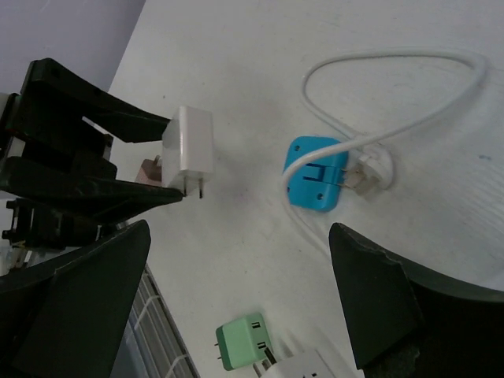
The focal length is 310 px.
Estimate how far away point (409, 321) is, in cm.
7.5
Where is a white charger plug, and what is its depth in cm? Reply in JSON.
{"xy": [187, 135], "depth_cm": 23.3}
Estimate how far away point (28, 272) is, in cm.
8.4
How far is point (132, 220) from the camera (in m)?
0.51
